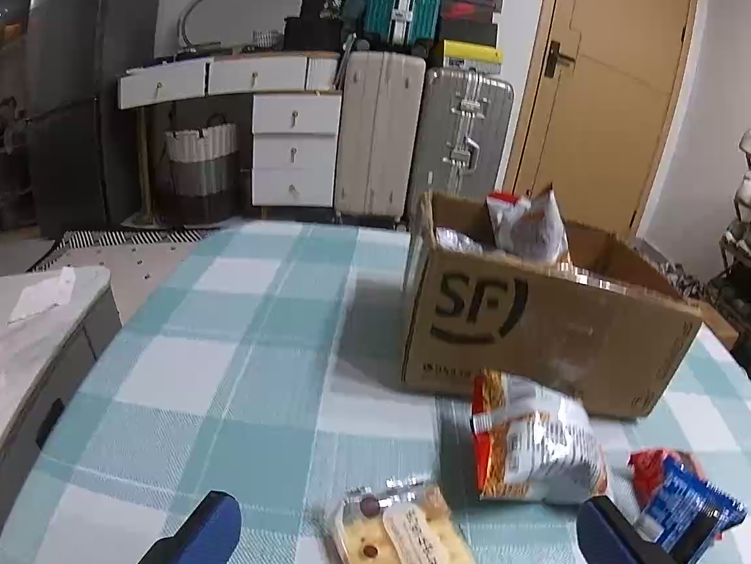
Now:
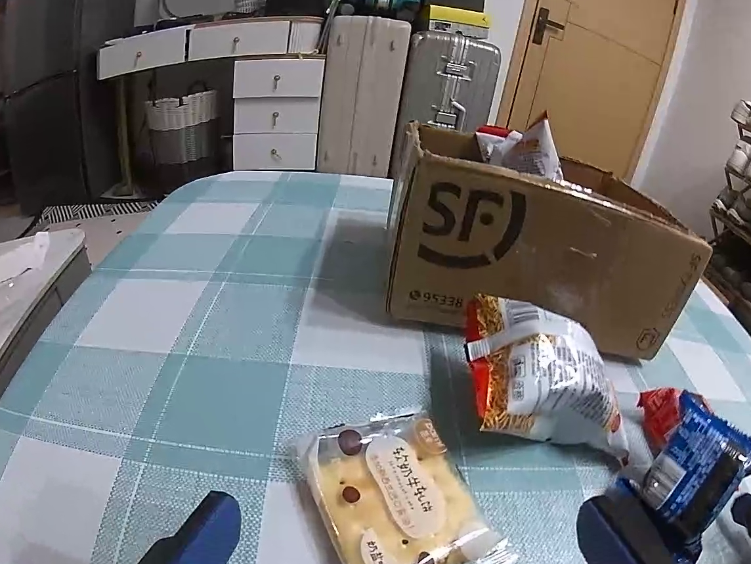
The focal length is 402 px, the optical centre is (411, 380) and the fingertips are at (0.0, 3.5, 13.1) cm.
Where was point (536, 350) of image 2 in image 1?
[531, 427]
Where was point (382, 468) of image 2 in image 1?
[396, 528]
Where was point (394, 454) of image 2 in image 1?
[407, 517]
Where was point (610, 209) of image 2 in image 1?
[606, 291]
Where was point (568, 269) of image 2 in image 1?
[566, 343]
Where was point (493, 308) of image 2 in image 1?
[496, 385]
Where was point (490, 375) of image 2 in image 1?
[491, 447]
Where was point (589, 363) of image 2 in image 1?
[580, 436]
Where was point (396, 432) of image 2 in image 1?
[408, 497]
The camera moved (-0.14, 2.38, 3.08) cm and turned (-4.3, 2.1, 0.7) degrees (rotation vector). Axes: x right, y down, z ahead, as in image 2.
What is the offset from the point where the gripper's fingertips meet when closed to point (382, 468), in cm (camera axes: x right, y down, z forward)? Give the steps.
In image 1: (396, 528)
Lens distortion: too large to triangulate
Depth by eye ≈ 17.2 cm
Right of the camera = (x − centre x) × depth ÷ focal length = (382 − 411) × 17.2 ÷ 402 = -1.2 cm
Down from the camera = (y − centre y) × depth ÷ focal length = (468 − 380) × 17.2 ÷ 402 = 3.8 cm
From the fingertips = (right, down, depth) − fingertips = (-1.2, 3.8, 17.2) − (0.0, 3.5, 13.1) = (-1.2, 0.3, 4.1) cm
Between the fingers? no
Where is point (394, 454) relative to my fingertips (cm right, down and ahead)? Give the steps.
In image 1: (407, 517)
Lens distortion: too large to triangulate
Depth by eye ≈ 17.7 cm
Right of the camera = (x − centre x) × depth ÷ focal length = (394 − 411) × 17.7 ÷ 402 = -0.7 cm
Down from the camera = (y − centre y) × depth ÷ focal length = (454 − 380) × 17.7 ÷ 402 = 3.3 cm
From the fingertips = (right, down, depth) − fingertips = (-0.7, 3.3, 17.7) − (0.0, 3.5, 13.1) = (-0.7, -0.2, 4.6) cm
Between the fingers? no
